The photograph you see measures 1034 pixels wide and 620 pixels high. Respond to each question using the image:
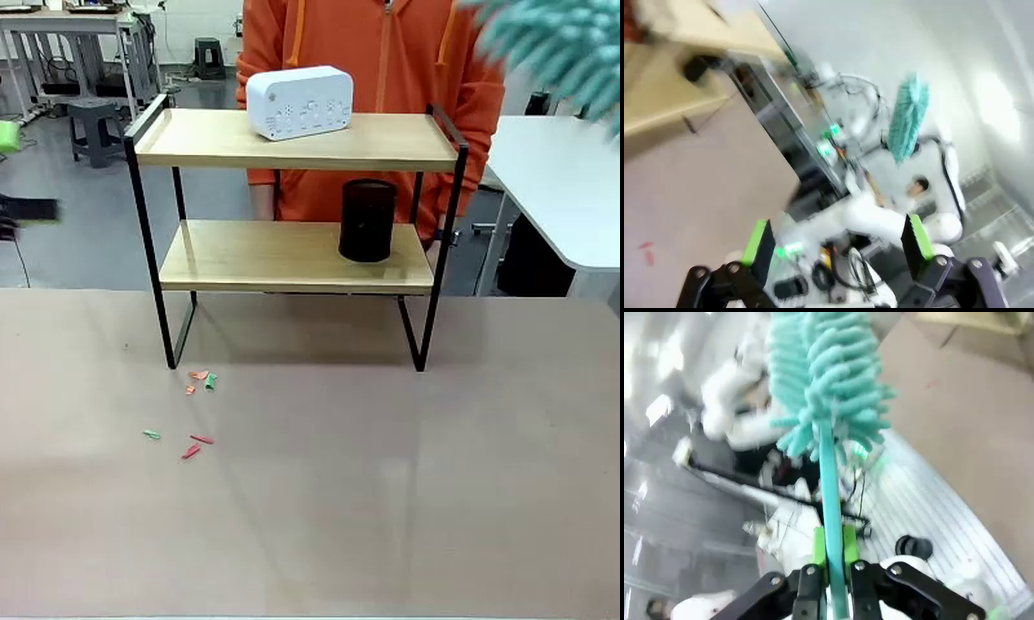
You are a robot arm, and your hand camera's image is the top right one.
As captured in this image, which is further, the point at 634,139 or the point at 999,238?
the point at 999,238

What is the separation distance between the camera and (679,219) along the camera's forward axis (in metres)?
0.434

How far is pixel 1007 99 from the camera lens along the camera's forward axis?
2020 mm

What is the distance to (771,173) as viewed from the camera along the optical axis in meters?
0.946

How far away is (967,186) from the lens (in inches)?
131.83

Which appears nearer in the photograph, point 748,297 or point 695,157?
point 748,297

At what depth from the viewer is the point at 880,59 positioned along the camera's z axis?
3079mm

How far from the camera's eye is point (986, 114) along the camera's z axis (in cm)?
251.8

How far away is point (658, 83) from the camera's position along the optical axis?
0.323 m

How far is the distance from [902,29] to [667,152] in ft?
11.189

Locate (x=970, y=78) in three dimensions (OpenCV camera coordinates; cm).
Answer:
(179.4, -113.4, 252.5)

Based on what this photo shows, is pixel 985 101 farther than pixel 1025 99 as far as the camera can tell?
Yes

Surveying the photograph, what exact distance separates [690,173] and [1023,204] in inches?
141.17

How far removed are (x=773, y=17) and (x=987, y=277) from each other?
3803 mm

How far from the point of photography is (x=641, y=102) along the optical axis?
0.895 ft

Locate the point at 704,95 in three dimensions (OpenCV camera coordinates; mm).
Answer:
(-296, -162, 460)

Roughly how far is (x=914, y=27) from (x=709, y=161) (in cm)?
336.7

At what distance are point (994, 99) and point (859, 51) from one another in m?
1.961

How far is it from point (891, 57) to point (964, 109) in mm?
1363

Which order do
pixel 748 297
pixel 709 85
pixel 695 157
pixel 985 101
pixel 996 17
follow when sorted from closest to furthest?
pixel 748 297, pixel 709 85, pixel 695 157, pixel 996 17, pixel 985 101

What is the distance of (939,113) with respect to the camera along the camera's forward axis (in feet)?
10.404

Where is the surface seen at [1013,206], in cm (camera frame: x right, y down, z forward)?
(255.8, 57.6, 255.9)

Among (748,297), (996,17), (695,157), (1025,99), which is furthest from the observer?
(1025,99)
